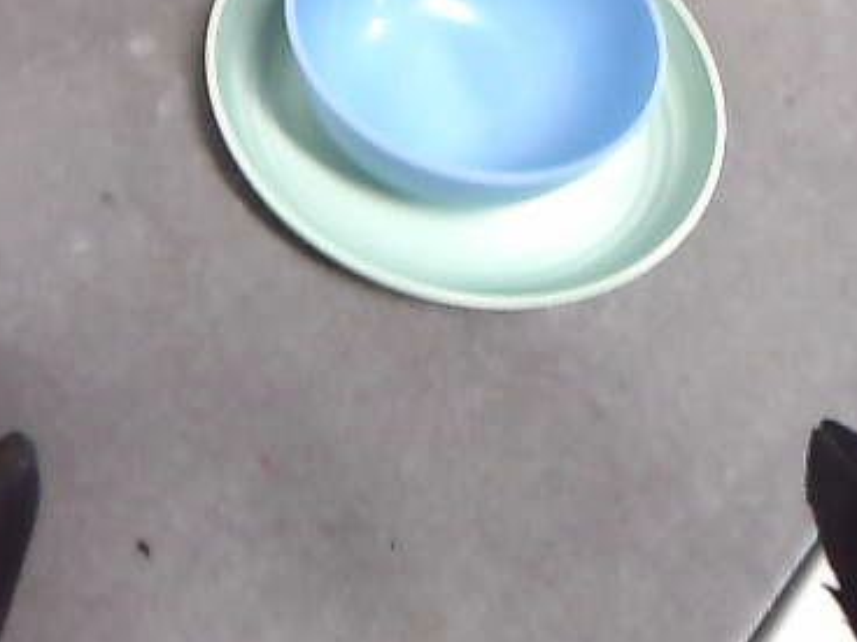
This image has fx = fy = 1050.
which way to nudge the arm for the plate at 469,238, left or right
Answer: Right.
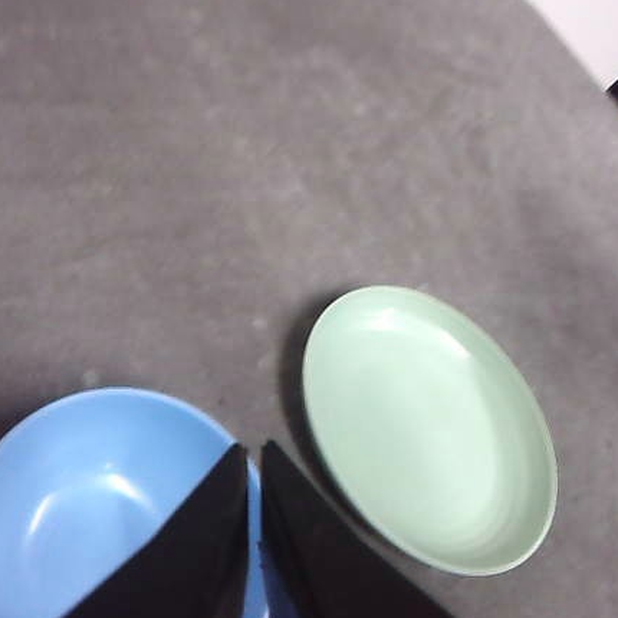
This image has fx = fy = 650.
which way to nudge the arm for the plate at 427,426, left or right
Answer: Right.
